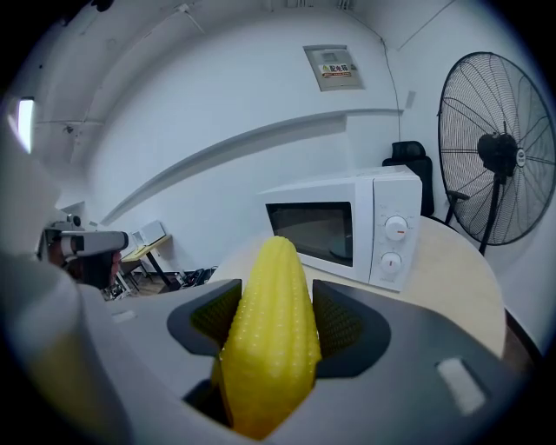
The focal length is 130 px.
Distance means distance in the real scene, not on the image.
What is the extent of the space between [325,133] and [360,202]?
118.2cm

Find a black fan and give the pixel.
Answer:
(499,152)

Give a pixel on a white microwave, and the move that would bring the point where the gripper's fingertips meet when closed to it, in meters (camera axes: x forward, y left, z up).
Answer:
[352, 227], offset (0.145, -0.161, 0.035)

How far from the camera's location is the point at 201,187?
132.7cm

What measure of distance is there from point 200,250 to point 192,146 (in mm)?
1296

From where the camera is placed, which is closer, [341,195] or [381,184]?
[381,184]

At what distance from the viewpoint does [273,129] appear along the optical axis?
108.5 cm

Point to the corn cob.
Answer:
(270, 340)

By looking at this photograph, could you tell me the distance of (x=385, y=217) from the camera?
7.53 inches

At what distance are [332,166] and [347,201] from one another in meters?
1.10

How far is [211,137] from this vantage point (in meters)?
1.01

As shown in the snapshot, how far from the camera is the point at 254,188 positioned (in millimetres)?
1288

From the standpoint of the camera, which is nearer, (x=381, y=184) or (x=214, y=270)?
(x=381, y=184)

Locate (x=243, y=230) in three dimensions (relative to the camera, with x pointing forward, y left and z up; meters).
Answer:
(1.454, 0.388, -0.136)

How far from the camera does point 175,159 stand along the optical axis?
42.91 inches

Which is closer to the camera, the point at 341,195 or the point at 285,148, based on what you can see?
the point at 341,195

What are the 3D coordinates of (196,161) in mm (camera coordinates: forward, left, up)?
(1234, 885, 628)

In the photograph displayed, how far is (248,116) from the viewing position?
36.77 inches

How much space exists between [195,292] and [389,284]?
347 mm

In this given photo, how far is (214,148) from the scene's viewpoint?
3.653 feet
